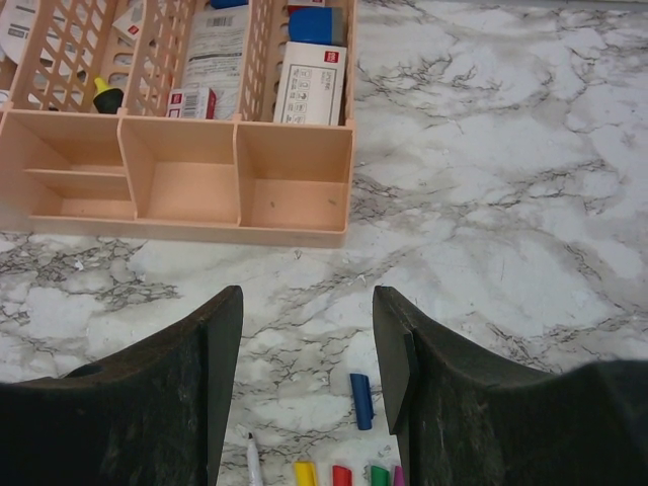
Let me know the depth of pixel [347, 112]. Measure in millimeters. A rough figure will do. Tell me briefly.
Roughly 294 mm from the viewpoint.
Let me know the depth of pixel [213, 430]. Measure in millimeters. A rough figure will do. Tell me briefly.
Roughly 106 mm from the viewpoint.
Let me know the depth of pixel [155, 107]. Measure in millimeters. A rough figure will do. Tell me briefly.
Roughly 326 mm from the viewpoint.
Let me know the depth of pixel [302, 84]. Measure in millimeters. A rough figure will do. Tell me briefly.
Roughly 341 mm from the viewpoint.
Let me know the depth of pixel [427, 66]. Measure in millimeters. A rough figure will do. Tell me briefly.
Roughly 400 mm from the viewpoint.
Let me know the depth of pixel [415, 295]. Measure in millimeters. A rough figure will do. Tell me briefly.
Roughly 335 mm from the viewpoint.
